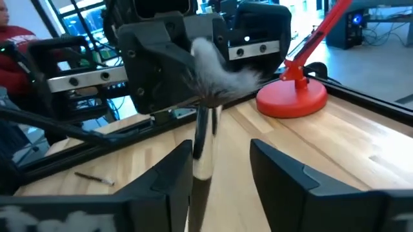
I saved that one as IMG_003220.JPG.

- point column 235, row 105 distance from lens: 52.6cm
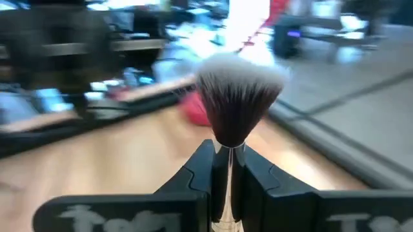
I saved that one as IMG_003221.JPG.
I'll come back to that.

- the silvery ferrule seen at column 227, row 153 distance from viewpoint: 8.8cm
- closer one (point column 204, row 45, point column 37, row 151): point column 37, row 151
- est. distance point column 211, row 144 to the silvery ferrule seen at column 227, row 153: 1.2cm
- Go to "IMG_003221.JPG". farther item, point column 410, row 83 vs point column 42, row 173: point column 410, row 83
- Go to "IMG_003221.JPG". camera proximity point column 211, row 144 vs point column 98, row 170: point column 211, row 144
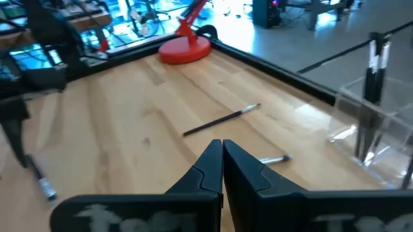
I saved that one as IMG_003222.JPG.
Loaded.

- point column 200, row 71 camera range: 50.0cm
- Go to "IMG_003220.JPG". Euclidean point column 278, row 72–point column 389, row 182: 36.5cm
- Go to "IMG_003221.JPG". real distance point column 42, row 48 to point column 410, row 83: 302.1cm
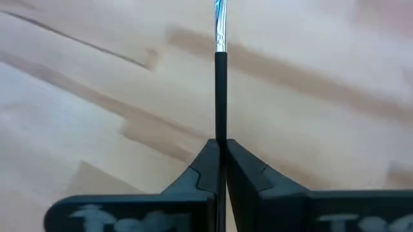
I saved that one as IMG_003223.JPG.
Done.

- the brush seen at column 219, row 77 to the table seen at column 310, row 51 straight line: 9.1cm
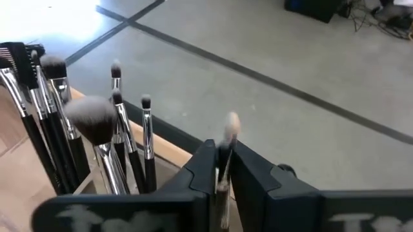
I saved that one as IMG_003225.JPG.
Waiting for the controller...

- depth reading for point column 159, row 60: 152.6cm
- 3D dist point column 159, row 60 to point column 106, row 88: 42.1cm
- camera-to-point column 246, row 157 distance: 8.2cm
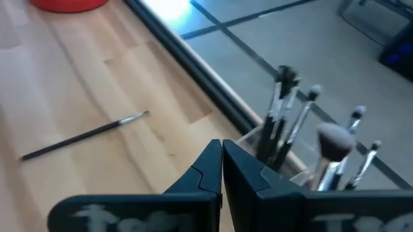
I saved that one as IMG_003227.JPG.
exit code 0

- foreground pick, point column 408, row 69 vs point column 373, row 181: point column 373, row 181
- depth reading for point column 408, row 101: 168.5cm
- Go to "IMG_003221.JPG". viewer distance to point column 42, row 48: 17.1cm
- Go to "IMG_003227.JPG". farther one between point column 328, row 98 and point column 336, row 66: point column 336, row 66
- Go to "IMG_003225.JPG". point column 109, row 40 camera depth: 161.1cm
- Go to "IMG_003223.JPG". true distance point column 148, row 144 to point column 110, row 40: 9.3cm
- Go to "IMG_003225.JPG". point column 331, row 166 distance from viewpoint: 116.3cm
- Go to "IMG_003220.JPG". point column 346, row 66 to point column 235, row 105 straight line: 252.7cm
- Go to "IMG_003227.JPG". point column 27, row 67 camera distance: 28.8cm
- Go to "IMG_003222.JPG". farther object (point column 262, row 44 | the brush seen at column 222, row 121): point column 262, row 44
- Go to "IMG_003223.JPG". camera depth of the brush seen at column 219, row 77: 10.1cm
